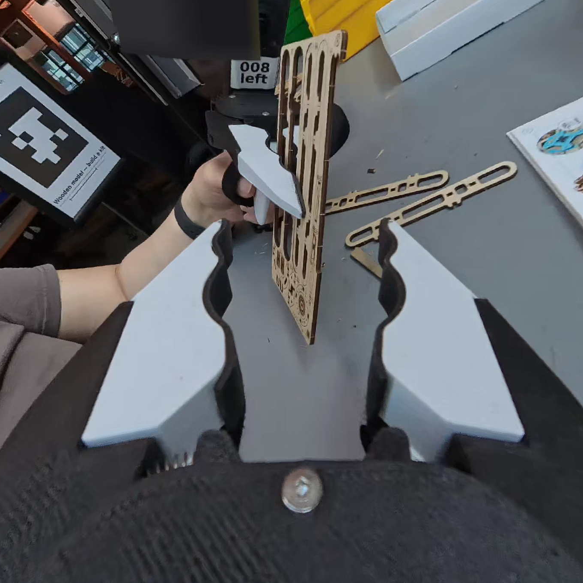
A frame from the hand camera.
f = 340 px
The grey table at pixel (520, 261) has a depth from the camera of 19 cm.
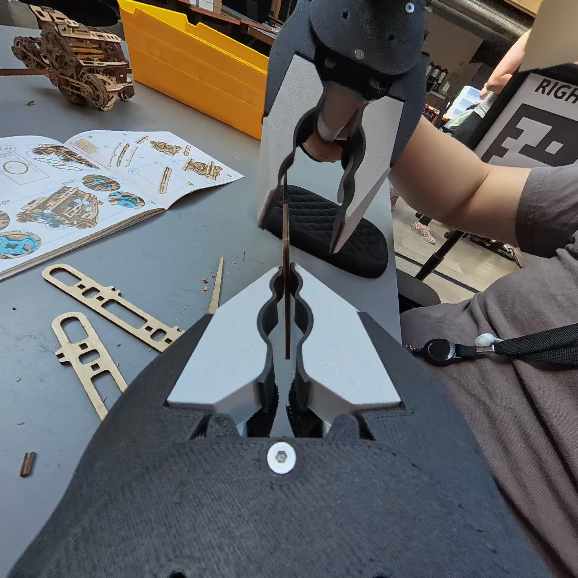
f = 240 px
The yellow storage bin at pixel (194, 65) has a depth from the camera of 42 cm.
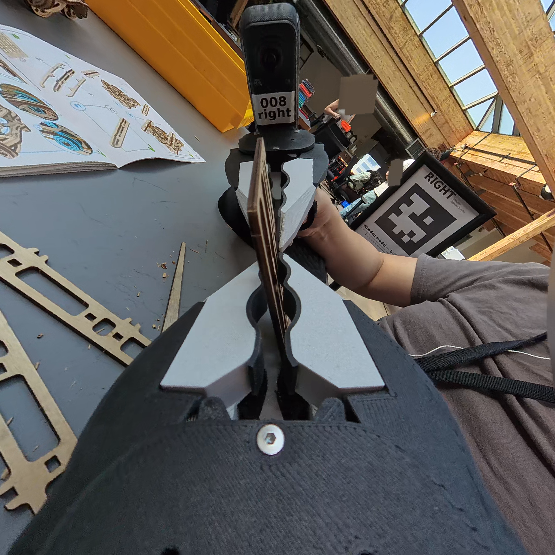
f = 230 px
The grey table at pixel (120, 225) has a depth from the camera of 17 cm.
